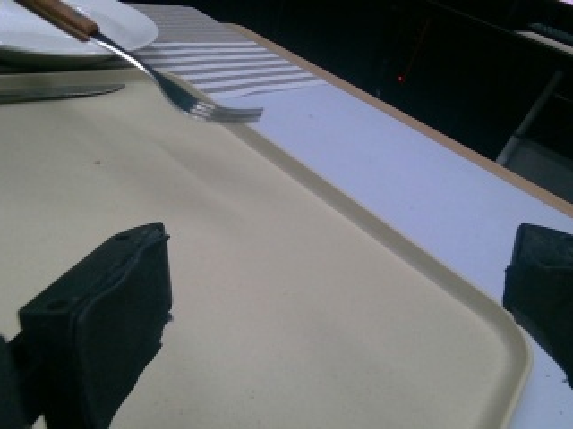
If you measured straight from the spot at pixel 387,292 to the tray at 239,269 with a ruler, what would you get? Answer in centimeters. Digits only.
8.8
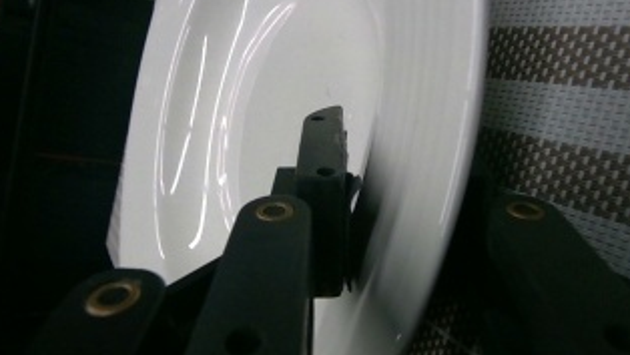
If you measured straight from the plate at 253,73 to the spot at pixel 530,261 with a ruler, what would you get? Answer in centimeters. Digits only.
14.3
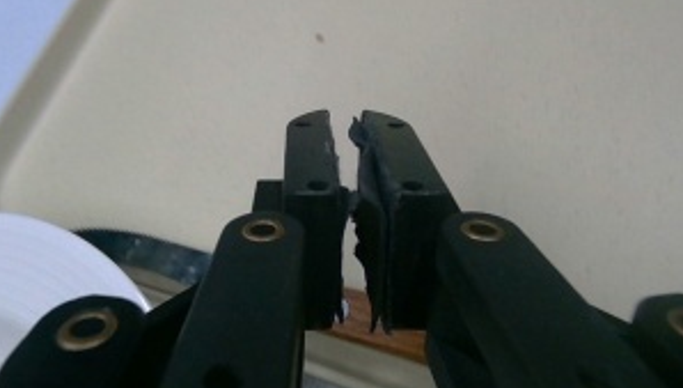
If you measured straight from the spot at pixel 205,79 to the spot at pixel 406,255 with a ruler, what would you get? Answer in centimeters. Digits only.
13.5
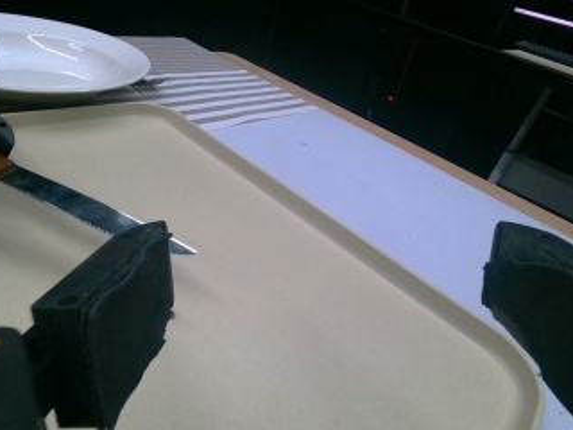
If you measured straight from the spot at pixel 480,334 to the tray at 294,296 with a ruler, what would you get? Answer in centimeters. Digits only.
11.1
